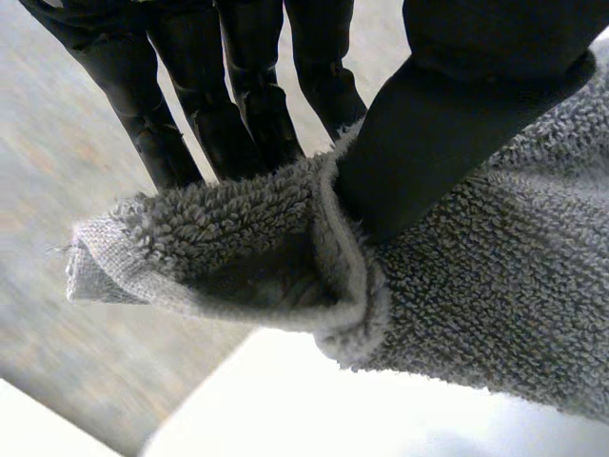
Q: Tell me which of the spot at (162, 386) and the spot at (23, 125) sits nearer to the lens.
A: the spot at (23, 125)
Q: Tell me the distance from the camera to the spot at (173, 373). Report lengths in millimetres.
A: 649 millimeters
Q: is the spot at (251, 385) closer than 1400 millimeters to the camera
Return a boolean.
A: true
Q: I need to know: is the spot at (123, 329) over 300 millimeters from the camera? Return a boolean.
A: true
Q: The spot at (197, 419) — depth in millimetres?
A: 606 millimeters
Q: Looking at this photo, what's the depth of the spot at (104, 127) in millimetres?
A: 564 millimeters
